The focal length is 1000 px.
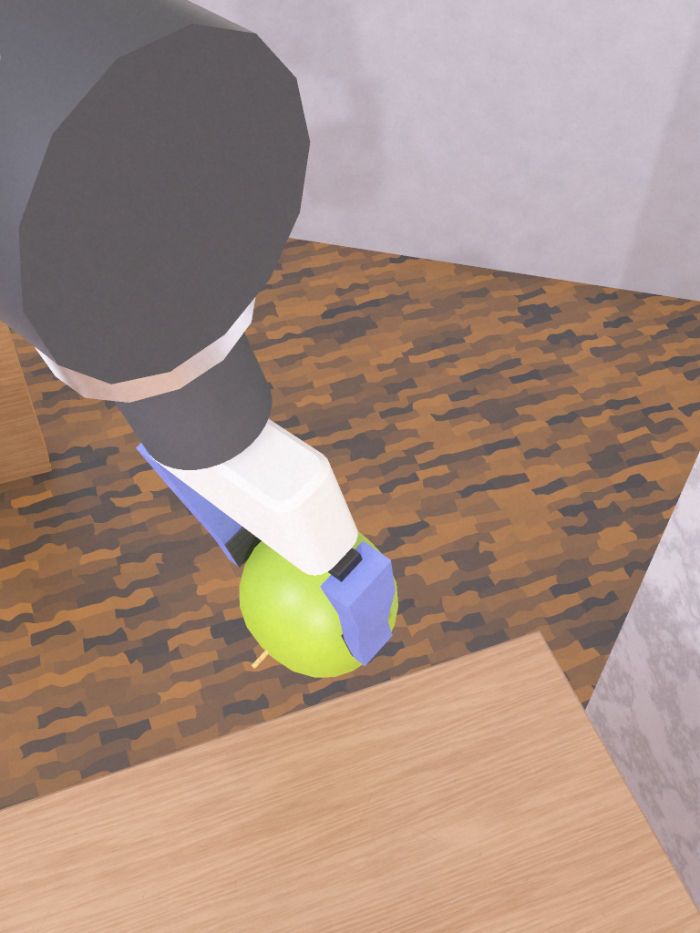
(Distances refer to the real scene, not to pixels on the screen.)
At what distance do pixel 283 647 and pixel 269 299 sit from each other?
1798mm

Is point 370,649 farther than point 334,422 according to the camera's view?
No

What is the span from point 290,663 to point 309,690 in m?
1.15

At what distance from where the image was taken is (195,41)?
22.6 cm

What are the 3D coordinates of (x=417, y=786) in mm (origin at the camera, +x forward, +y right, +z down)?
(544, 37, 174)

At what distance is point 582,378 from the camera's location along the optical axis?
6.779 ft

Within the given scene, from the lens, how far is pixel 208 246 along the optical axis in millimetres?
267

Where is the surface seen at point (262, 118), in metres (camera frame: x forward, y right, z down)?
(0.256, -0.022, -0.089)

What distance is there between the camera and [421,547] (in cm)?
178.0

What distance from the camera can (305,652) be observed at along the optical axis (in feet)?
1.53

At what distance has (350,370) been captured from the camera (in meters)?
2.06

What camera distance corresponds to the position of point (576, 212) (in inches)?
83.97

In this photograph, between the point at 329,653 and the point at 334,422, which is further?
the point at 334,422

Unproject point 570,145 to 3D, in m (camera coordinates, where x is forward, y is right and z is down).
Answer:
(2.020, 0.444, -0.648)

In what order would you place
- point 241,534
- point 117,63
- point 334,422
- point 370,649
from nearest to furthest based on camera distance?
1. point 117,63
2. point 370,649
3. point 241,534
4. point 334,422

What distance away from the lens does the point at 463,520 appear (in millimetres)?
1821

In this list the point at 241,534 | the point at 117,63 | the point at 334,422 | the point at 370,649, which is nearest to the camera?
the point at 117,63

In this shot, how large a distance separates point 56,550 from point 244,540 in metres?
1.34

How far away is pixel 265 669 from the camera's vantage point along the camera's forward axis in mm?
1616

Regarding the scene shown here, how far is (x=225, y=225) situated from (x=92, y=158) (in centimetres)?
5.2

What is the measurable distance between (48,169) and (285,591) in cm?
27.7

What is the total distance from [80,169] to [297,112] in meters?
0.07
